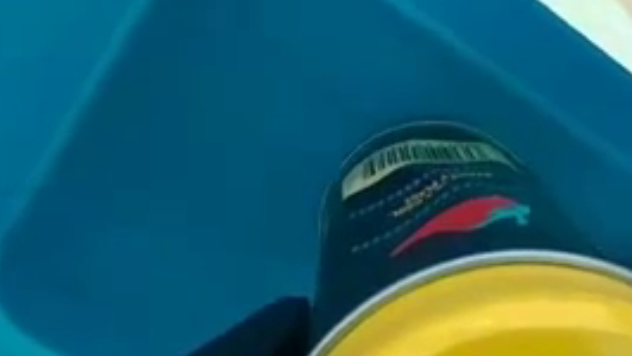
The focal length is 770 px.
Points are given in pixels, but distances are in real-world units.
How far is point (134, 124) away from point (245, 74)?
1.03 inches

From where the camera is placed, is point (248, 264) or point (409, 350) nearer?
point (409, 350)

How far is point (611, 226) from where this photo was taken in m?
0.175

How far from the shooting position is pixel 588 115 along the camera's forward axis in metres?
0.169

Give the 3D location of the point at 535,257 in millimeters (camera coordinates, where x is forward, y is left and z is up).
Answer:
(69, -20, -7)

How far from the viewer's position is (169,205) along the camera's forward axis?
177mm

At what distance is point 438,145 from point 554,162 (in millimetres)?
45

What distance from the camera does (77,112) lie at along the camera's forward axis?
0.172m

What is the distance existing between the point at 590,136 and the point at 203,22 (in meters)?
0.088

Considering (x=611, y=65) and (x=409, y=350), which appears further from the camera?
(x=611, y=65)

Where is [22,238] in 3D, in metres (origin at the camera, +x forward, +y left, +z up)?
(0.179, 0.063, -0.013)

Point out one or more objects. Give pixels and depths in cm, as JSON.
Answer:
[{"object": "blue square container", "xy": [108, 224], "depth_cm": 17.8}]

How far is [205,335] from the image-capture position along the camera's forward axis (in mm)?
183

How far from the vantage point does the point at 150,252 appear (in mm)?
179

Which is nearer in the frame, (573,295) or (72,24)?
(573,295)

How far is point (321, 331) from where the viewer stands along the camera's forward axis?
0.272ft

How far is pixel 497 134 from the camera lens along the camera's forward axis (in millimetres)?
170

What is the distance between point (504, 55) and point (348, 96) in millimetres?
35
